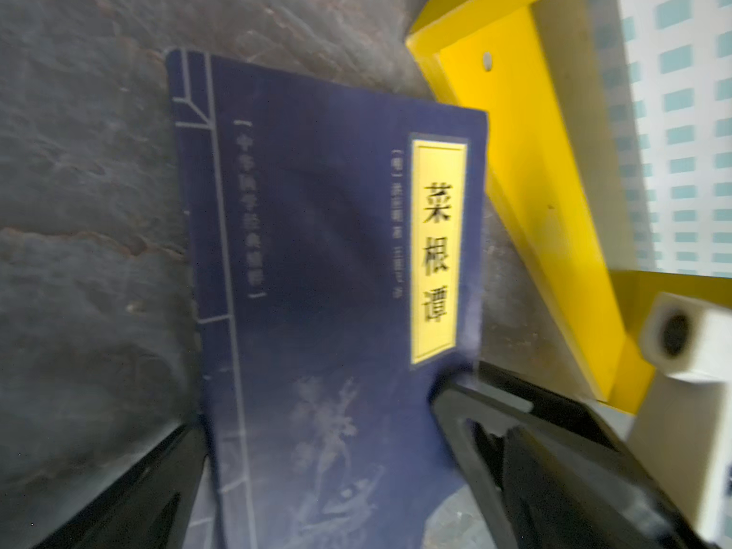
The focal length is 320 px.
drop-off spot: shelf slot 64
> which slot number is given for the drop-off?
slot 64
> If you measured from the camera, would the point at (36,210) or the spot at pixel (386,153) be closer?
point at (36,210)
> I'd like to know which is nearer the camera: the spot at pixel (363,322) or the point at (530,185).
spot at pixel (363,322)
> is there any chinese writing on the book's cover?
yes, the cover has chinese characters on it.
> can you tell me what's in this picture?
a dark blue book with chinese writing on its cover lies on a dark stone-look surface, with a black gripper at the edge and a bright yellow object beside it.
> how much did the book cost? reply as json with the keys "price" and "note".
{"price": null, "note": "can't tell the price from the photo"}
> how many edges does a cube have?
a cube has 12 edges.
> Give me the range from the camera to the navy book at (322,284). I need it in meters. Round it. Digits only.
0.11
> Is the spot at pixel (646,524) further back in the scene than the spot at pixel (541,34)?
No.
